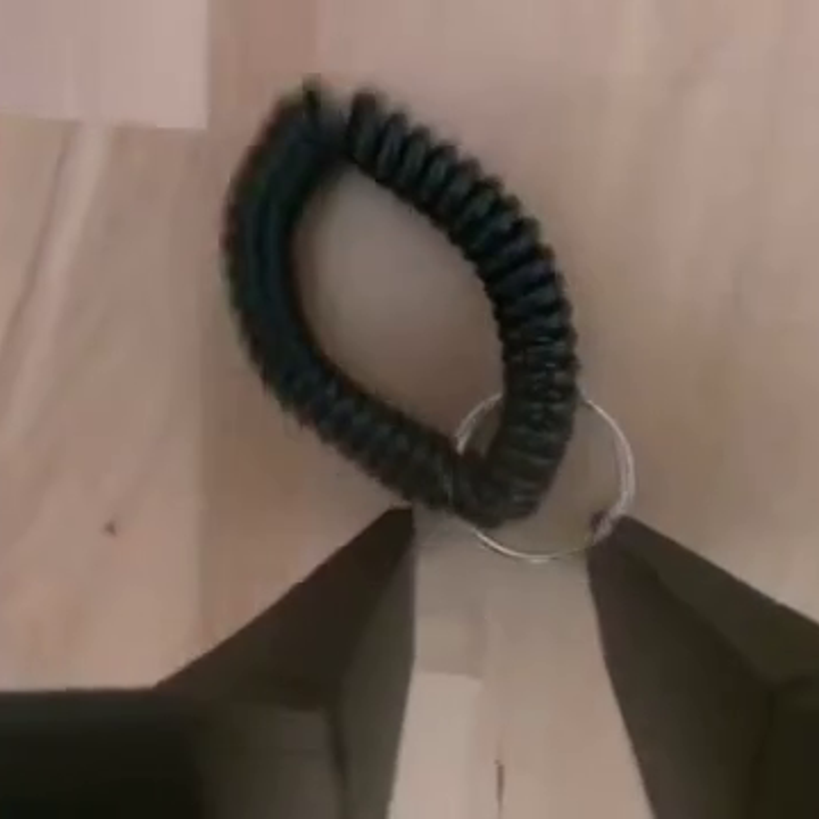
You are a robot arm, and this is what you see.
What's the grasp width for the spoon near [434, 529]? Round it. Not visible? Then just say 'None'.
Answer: None
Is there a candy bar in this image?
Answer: no
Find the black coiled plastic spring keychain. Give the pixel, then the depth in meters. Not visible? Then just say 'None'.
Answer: [406, 308], 0.10 m
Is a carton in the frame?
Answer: no
